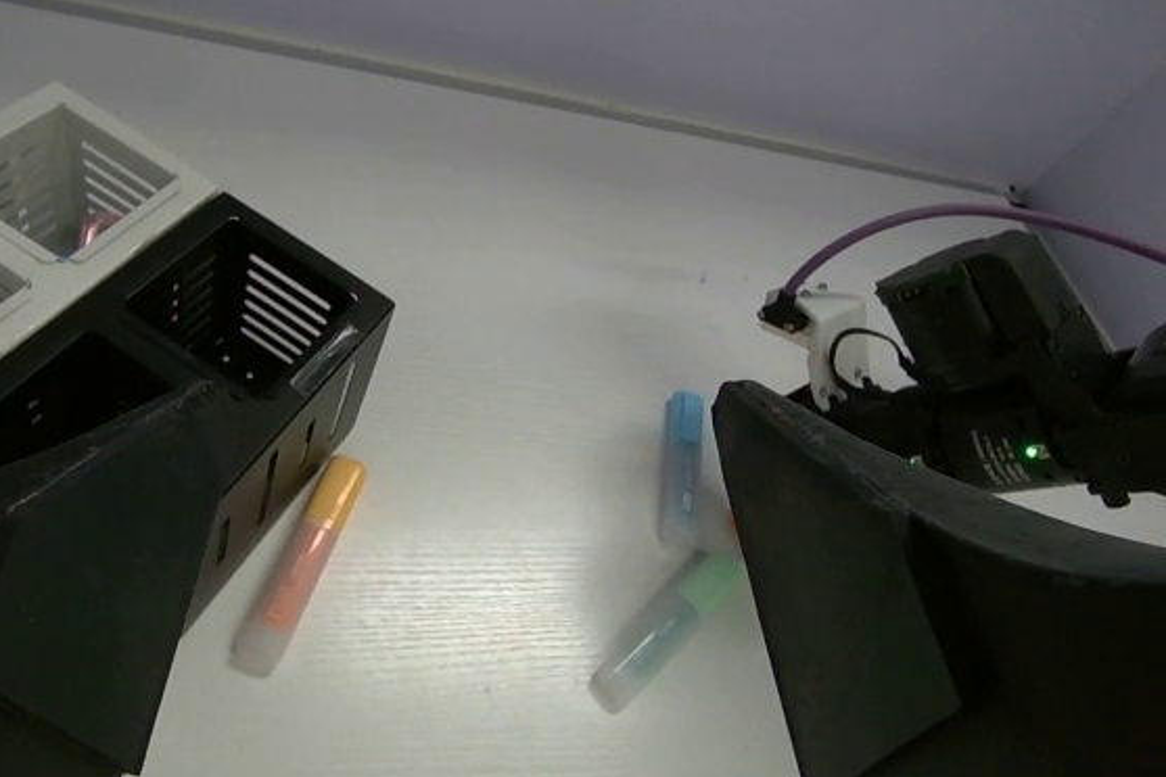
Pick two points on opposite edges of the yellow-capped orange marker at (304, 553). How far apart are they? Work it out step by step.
True size ≈ 12.0 cm
Edge pixels: (246, 671), (352, 458)
Apparent size = √((352 - 246)² + (671 - 458)²) = 238 px
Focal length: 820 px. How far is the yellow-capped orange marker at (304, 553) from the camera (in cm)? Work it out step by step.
Depth = focal length · true size / apparent size = 820 · 12.0 / 238 = 41.3 cm
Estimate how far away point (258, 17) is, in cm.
69.8
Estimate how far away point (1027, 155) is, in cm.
92.4
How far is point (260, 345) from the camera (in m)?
0.459
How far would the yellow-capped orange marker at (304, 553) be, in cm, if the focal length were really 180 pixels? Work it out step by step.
Depth = focal length · true size / apparent size = 180 · 12.0 / 238 = 9.1 cm
